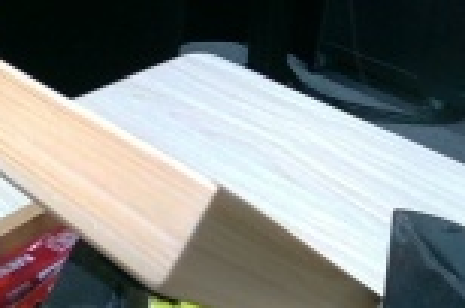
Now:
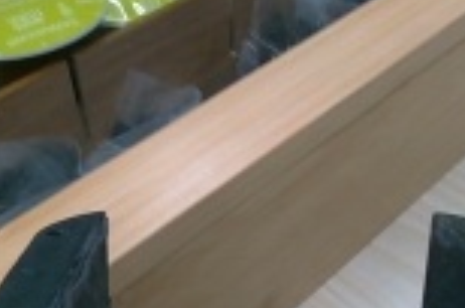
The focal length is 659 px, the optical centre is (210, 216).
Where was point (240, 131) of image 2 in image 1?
out of view
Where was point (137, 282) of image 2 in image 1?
out of view
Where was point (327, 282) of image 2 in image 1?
out of view
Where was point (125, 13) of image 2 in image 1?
out of view
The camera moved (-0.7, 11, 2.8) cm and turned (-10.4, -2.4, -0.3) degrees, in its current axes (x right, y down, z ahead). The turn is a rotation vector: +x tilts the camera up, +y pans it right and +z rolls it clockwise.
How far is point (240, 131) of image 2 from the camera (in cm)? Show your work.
Same point in image 1: out of view, so can't triangulate
Depth ≈ 15.8 cm
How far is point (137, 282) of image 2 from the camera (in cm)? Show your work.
Same point in image 1: out of view, so can't triangulate
Depth ≈ 14.3 cm
